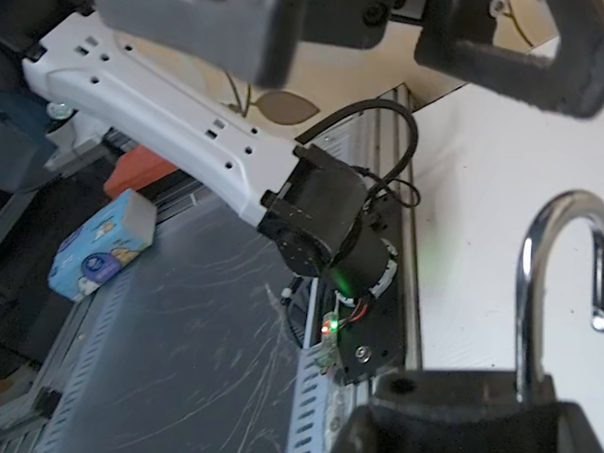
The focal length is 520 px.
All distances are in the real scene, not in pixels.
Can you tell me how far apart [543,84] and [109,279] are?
902 millimetres

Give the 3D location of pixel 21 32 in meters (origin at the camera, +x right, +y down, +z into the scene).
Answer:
(-0.187, -0.133, 0.430)

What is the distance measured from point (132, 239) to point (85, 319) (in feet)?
0.39

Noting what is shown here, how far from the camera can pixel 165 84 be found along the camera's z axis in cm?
45.9

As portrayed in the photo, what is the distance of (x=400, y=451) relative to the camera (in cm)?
9.1

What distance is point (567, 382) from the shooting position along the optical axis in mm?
356

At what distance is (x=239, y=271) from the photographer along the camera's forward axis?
2.365 ft

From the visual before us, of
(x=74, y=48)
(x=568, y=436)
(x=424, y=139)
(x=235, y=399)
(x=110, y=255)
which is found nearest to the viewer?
(x=568, y=436)

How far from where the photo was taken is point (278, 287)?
64.6cm

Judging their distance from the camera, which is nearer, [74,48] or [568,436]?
[568,436]

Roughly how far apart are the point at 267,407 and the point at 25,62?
334 mm

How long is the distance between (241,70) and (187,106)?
39.0 cm

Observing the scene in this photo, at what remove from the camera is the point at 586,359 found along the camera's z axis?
353 millimetres

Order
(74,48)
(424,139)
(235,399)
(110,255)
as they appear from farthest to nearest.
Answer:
(110,255)
(424,139)
(235,399)
(74,48)

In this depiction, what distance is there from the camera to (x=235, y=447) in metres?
0.55

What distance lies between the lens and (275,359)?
0.58 m

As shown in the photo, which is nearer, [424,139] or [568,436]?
[568,436]

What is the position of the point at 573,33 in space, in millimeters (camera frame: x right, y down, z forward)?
(54, -36, 90)

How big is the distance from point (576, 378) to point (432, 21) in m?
0.31

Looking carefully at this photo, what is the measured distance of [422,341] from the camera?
0.47 meters

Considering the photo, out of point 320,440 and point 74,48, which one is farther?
point 320,440

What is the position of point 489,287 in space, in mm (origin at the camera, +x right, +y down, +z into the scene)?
(166, 53, 446)
